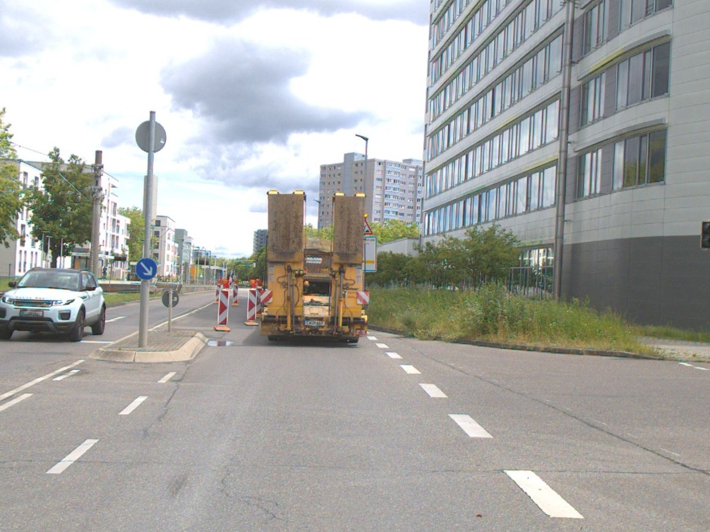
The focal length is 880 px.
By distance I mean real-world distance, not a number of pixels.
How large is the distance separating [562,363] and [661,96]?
68.5 feet

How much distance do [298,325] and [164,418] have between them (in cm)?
1081

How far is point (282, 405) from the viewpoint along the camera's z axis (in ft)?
35.2

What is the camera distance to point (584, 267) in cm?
4121

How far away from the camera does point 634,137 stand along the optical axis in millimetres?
36670

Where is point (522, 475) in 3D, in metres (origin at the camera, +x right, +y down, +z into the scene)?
(1.36, 1.62, 7.16)

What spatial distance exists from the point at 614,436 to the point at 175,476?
4802mm

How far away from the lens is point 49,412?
31.8ft

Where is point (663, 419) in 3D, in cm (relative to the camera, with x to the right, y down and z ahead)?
(362, 172, 1046)

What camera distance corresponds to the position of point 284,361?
54.8 feet

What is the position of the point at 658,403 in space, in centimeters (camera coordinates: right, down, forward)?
(404, 174, 1184)

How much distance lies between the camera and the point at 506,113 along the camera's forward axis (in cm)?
5561

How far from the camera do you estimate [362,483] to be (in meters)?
6.72

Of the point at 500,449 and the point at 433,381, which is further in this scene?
the point at 433,381

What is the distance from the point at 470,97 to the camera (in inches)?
2589

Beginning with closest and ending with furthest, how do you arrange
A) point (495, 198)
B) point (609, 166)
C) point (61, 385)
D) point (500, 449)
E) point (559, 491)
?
point (559, 491), point (500, 449), point (61, 385), point (609, 166), point (495, 198)

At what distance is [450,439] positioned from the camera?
8.83 metres

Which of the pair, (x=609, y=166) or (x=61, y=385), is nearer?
(x=61, y=385)

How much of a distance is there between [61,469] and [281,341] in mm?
15295

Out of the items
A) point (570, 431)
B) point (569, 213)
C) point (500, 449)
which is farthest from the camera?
point (569, 213)

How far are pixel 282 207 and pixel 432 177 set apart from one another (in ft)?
194

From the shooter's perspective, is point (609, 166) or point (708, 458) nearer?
point (708, 458)

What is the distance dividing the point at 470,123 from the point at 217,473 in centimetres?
6049
